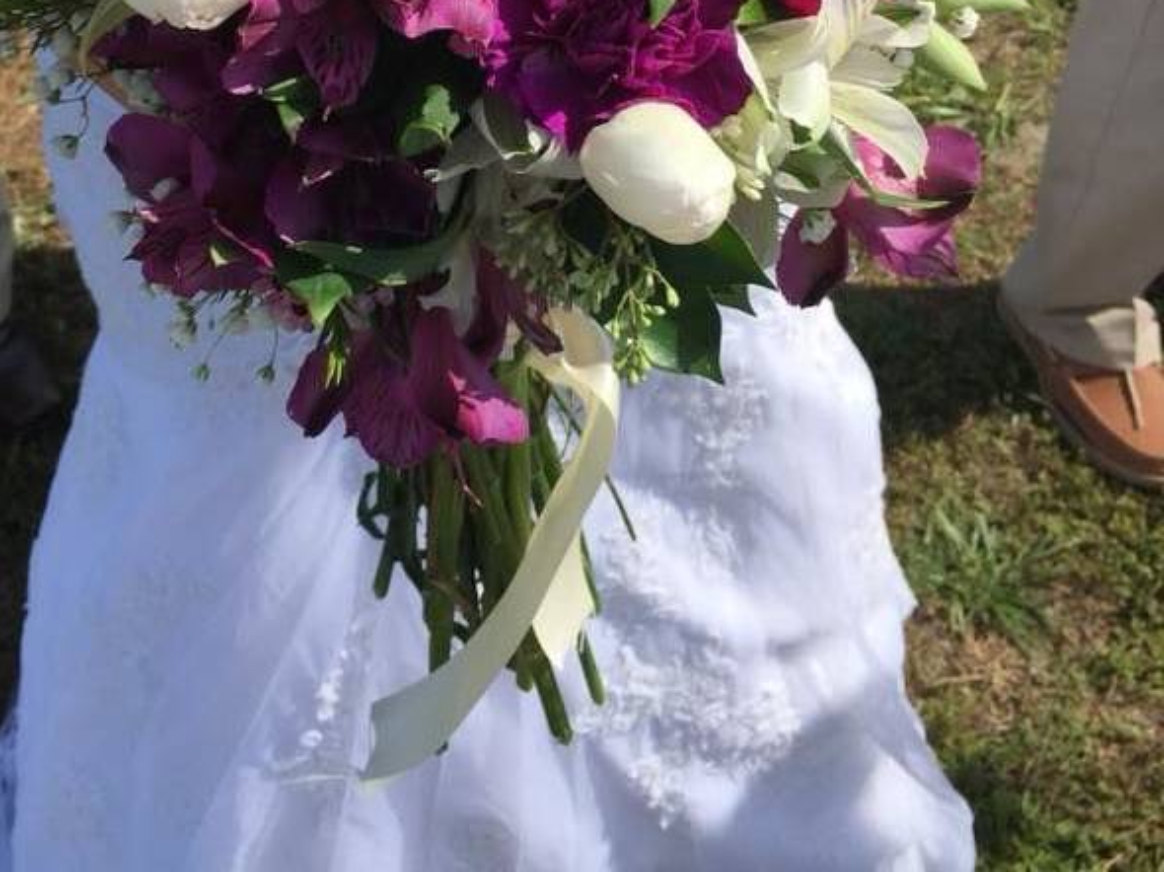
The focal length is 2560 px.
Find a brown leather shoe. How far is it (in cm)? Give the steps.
Pixel: (1101, 407)
Edges: (997, 304), (1163, 466)
Apparent size = √((1163 - 997)² + (466 - 304)²) = 232 px
Physical size ≈ 20.6 cm
Depth = focal length × physical size / apparent size = 2560 × 20.6 / 232 = 227.3 cm
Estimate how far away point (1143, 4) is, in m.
2.068
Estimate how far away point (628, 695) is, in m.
1.824
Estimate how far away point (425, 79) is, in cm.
127.0
